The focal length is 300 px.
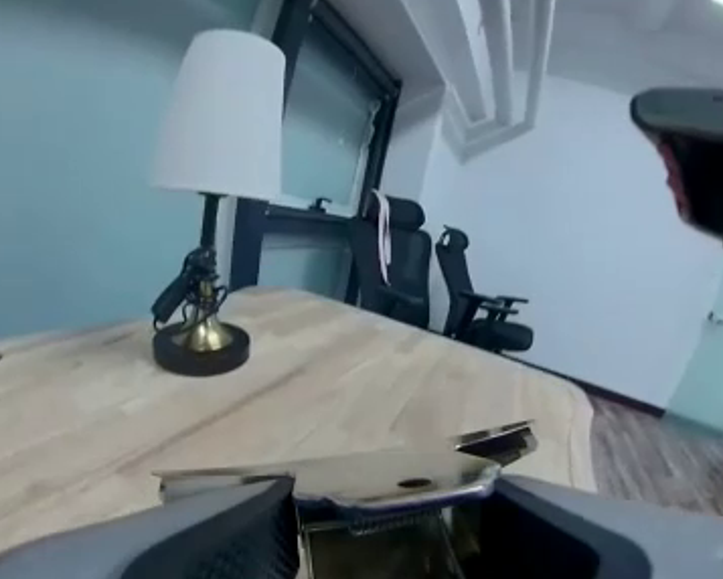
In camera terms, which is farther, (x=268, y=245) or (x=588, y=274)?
(x=588, y=274)

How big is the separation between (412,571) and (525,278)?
93.44 inches

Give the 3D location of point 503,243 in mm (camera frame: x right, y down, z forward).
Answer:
(1051, -364, 2168)

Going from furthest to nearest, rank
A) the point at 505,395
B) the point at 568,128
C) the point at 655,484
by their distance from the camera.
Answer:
the point at 568,128
the point at 655,484
the point at 505,395

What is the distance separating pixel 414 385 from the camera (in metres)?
0.432

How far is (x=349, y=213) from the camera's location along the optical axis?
1669 millimetres

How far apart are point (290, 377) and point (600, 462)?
1800mm

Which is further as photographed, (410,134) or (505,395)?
(410,134)

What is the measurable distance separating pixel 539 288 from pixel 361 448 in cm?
222.8

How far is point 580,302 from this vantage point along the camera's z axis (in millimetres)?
1942

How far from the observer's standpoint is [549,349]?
2.060 metres

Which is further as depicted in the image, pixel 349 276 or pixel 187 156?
pixel 349 276

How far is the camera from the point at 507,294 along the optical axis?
2178mm

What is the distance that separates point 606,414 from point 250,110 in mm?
2581

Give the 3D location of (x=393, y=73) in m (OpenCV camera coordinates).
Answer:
(0.149, -1.132, 1.467)

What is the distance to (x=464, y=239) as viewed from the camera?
206.6cm

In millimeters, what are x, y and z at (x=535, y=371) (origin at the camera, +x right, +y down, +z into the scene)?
(361, 163, 559)

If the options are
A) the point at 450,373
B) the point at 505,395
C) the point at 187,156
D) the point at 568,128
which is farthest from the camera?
the point at 568,128

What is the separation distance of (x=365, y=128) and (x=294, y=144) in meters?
0.542

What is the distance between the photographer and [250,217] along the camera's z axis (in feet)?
3.315

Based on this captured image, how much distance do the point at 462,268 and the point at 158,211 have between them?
1833 millimetres

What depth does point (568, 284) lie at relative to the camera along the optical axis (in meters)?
1.977

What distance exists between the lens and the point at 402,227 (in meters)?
1.521
